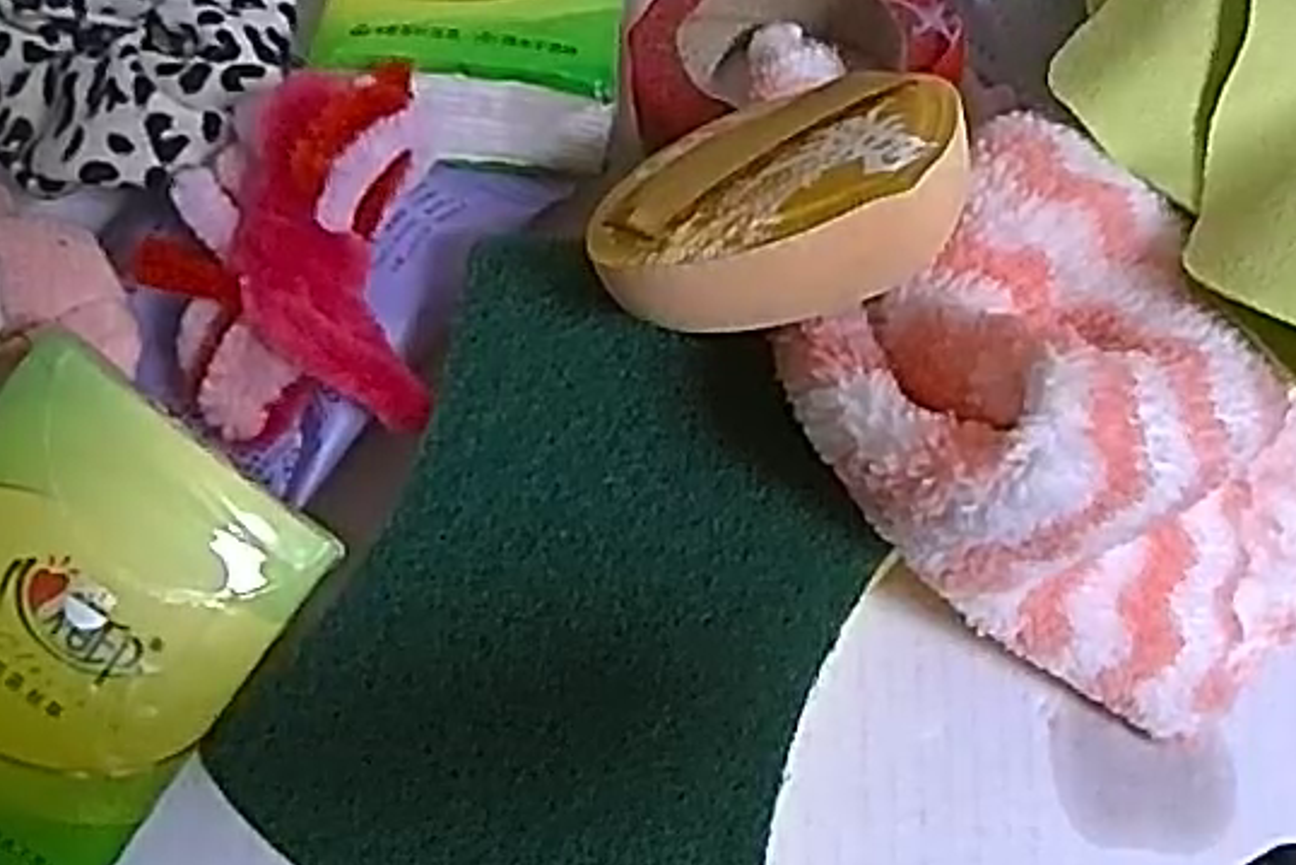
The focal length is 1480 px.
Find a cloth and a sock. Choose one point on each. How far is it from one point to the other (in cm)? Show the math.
Cloth: at (1253, 54), depth ≈ 18.7 cm
Sock: at (1097, 499), depth ≈ 15.0 cm
Gap in the image plane ≈ 7.0 cm
Depth gap = 18.7 - 15.0 = 3.7 cm
Total distance = sqrt(gap in the image plane^2 + depth gap^2) = sqrt(7.0^2 + 3.7^2) = 7.9 cm
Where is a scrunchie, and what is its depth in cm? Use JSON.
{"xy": [121, 30], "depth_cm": 21.3}
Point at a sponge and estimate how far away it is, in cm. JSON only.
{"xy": [567, 620], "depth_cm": 18.3}
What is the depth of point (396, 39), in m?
0.211
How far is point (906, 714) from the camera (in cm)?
20.8
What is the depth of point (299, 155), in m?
0.195
